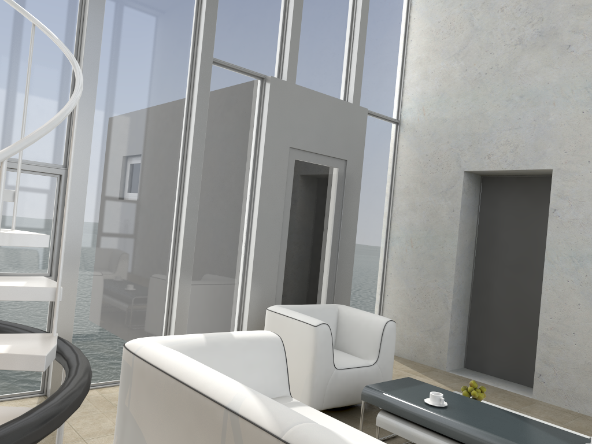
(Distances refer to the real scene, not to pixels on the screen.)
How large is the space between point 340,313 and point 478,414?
5.30 ft

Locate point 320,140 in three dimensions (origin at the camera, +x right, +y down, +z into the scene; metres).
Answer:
(0.25, -0.82, 5.11)

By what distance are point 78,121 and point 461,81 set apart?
3873 millimetres

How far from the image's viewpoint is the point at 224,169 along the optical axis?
4.53m

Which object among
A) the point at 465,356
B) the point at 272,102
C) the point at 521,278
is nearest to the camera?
the point at 272,102

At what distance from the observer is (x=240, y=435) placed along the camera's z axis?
177 centimetres

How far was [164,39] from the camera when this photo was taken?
4.09 metres

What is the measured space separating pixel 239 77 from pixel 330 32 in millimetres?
1290

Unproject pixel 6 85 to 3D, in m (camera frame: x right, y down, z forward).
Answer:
(-1.91, -0.90, 3.38)

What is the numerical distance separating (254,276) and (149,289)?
3.16 ft

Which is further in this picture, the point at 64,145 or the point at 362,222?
the point at 362,222

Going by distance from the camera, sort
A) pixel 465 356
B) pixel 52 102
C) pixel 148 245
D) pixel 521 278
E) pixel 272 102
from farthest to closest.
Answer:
pixel 465 356, pixel 521 278, pixel 272 102, pixel 148 245, pixel 52 102

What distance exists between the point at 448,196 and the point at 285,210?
1.84 m

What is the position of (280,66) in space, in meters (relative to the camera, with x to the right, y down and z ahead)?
(-0.15, -1.47, 4.87)

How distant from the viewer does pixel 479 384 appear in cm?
498

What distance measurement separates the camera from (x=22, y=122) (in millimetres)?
2605

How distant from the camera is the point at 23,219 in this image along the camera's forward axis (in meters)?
3.49

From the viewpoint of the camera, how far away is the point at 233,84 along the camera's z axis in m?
4.55

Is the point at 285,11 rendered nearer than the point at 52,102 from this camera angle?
No

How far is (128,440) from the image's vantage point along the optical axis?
241 centimetres

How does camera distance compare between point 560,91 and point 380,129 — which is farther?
point 380,129

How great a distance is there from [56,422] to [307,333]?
2143 mm

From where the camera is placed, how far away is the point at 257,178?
470 cm
